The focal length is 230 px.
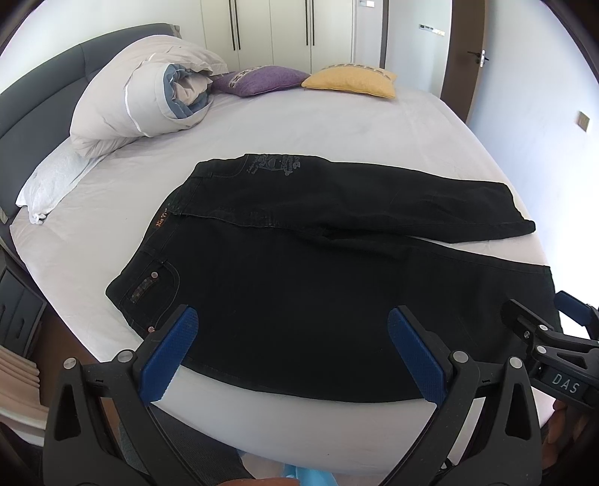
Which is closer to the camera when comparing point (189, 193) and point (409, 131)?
point (189, 193)

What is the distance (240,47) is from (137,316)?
2653 mm

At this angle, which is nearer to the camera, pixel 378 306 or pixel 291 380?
pixel 291 380

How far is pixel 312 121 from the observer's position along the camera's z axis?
688 mm

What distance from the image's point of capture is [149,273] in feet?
1.073

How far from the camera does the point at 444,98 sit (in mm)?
1930

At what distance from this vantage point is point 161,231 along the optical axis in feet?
1.256

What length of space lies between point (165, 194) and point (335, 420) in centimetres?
55.7

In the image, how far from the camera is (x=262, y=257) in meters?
0.345

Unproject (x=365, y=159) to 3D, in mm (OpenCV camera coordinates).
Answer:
(180, -204, 534)

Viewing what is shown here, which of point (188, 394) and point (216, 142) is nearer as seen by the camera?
point (188, 394)

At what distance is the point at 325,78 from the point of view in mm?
871

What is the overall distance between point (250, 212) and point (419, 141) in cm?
57.8

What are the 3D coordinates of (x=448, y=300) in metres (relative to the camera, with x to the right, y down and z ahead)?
(0.230, 0.088, 0.281)

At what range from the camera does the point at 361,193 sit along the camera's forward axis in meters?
0.402

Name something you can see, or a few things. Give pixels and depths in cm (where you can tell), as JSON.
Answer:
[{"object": "rolled duvet", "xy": [149, 97], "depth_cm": 52.1}, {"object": "dark headboard", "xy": [37, 86]}, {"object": "purple cushion", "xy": [258, 80], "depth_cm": 88.5}, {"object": "yellow cushion", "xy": [351, 82], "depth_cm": 84.2}, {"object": "bed sheet", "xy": [336, 123], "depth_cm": 67.2}]

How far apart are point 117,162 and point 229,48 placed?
2127mm

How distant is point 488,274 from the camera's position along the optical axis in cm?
29.4
